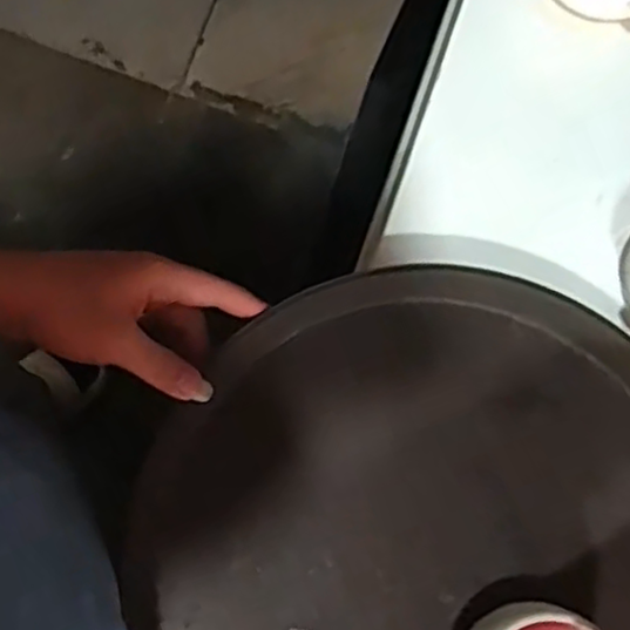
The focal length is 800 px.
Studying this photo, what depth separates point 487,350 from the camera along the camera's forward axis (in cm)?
49.1

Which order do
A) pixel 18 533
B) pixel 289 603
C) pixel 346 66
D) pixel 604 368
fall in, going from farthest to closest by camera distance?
pixel 346 66, pixel 604 368, pixel 289 603, pixel 18 533

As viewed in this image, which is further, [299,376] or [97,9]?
[97,9]

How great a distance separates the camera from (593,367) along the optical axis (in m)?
0.500

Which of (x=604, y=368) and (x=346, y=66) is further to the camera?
(x=346, y=66)

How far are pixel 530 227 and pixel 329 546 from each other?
230 mm

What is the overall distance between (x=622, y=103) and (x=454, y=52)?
11.2cm

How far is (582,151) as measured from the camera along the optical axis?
533 mm

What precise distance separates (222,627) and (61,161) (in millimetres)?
1170

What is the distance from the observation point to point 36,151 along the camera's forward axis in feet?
4.699

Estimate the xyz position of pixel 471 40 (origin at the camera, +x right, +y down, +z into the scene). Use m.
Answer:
(0.098, -0.176, 0.537)

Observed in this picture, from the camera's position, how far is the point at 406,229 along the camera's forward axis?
1.664ft

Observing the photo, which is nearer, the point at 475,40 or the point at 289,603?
the point at 289,603

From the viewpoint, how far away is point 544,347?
1.630 feet

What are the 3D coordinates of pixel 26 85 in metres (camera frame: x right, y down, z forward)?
(-0.549, -0.438, 1.478)

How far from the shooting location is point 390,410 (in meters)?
0.475

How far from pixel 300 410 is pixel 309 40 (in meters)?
1.204

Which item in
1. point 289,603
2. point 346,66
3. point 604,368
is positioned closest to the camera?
point 289,603

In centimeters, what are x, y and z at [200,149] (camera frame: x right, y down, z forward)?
(-21.2, -30.3, 146.1)

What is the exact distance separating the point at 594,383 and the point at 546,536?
0.095 m

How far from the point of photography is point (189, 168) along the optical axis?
56.50 inches

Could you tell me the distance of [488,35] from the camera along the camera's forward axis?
1.760 feet

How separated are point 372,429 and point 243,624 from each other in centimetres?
13.1
